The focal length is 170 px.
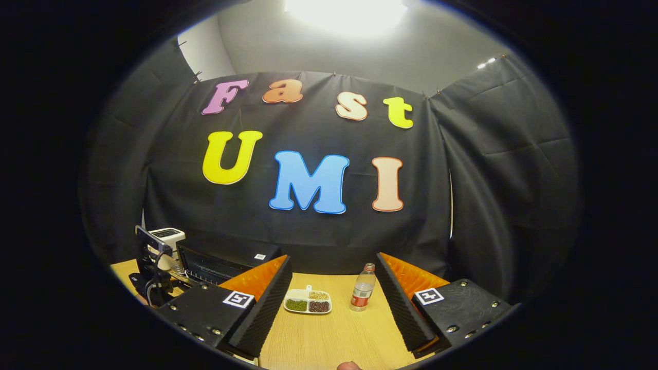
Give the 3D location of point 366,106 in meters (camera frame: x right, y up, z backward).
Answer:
(0.196, 0.519, -0.805)

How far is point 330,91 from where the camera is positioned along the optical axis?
2.586ft

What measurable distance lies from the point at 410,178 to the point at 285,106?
76.8 centimetres

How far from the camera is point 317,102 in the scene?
0.76 m

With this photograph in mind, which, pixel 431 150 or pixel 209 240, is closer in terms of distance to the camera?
pixel 209 240

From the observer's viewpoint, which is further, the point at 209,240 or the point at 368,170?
the point at 368,170

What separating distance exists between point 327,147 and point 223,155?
0.50m

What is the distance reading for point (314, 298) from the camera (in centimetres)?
44.7

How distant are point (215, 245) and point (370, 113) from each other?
99.1 cm

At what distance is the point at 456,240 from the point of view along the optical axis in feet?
2.20

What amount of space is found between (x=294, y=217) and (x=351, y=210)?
248 mm

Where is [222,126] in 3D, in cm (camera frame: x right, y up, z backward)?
(-57.2, 36.7, -66.9)

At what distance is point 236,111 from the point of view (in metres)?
0.69

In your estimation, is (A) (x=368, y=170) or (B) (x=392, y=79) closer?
(A) (x=368, y=170)

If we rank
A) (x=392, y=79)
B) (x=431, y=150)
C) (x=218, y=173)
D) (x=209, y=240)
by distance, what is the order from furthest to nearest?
(x=392, y=79), (x=431, y=150), (x=218, y=173), (x=209, y=240)

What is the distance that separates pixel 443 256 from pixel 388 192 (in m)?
0.57

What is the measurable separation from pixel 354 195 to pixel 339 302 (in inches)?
19.74

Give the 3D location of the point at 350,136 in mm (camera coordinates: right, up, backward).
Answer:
(94, 283, -754)

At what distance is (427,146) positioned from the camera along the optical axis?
2.693 feet

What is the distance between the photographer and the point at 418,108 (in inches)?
34.68

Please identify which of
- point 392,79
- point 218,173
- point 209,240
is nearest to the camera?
point 209,240

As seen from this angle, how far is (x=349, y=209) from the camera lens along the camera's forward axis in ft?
2.31

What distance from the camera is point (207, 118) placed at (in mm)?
657
